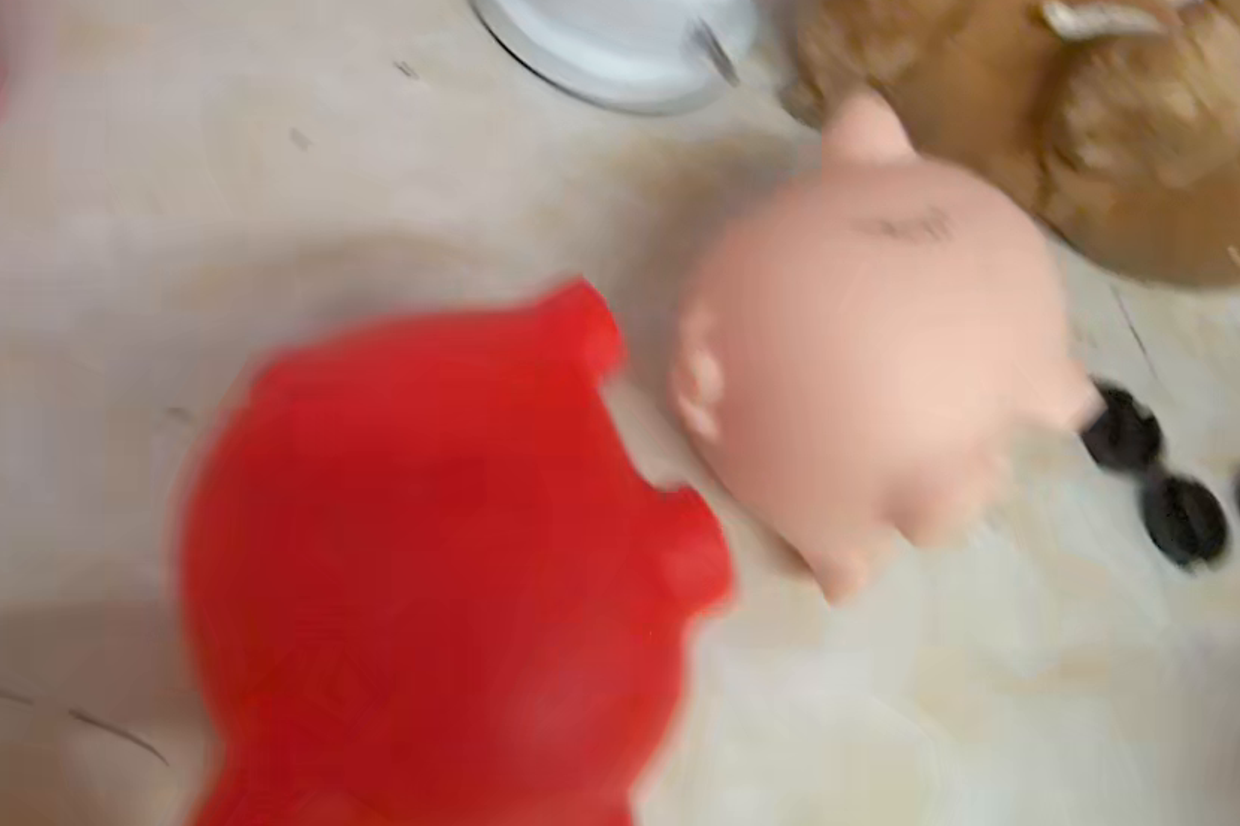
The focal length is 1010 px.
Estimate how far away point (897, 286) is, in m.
0.26
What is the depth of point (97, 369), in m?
0.27
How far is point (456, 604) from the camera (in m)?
0.18
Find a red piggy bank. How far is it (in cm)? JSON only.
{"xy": [444, 581], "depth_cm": 17.9}
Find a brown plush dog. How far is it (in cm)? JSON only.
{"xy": [1161, 127], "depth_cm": 31.1}
